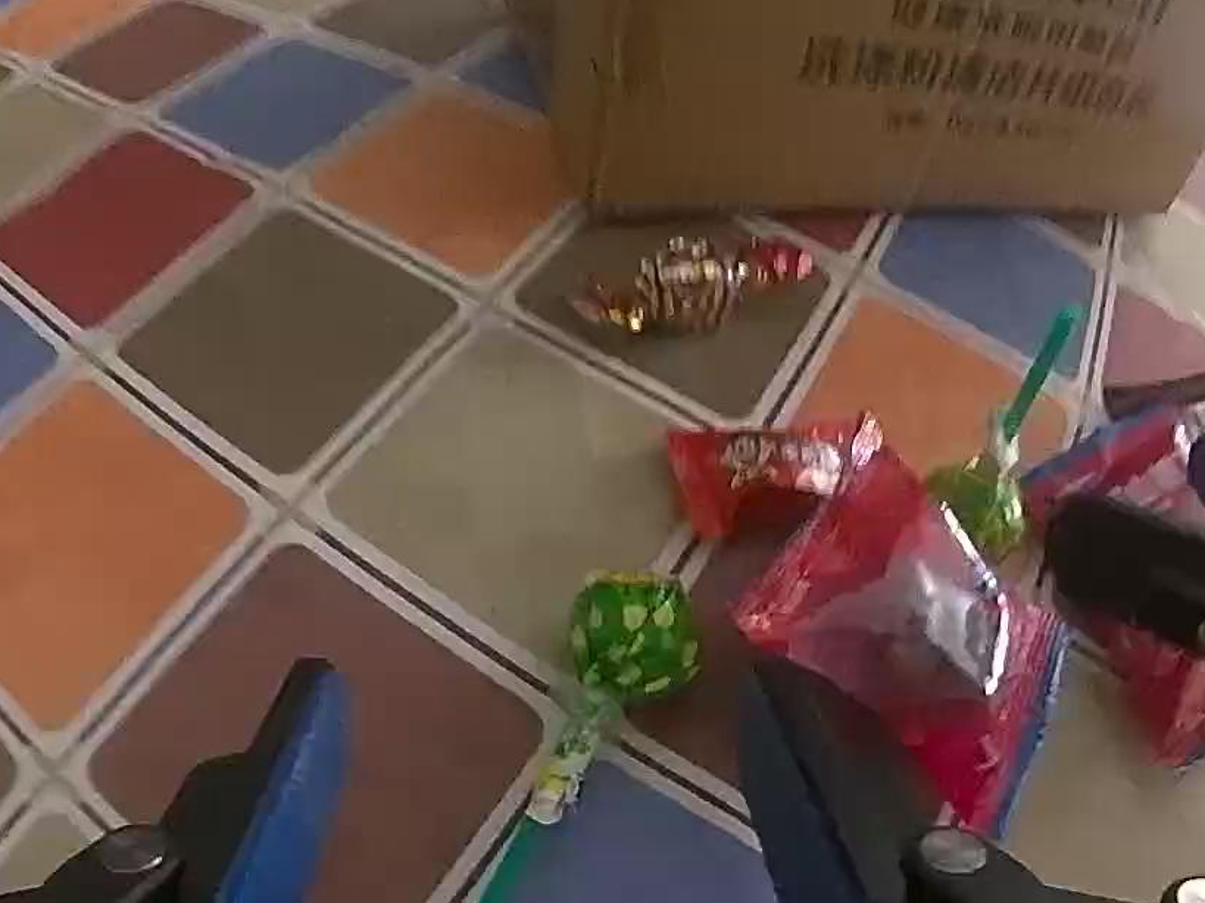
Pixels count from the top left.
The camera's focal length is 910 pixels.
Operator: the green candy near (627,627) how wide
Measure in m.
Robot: 0.023 m.
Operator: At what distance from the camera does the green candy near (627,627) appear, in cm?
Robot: 15.5 cm.
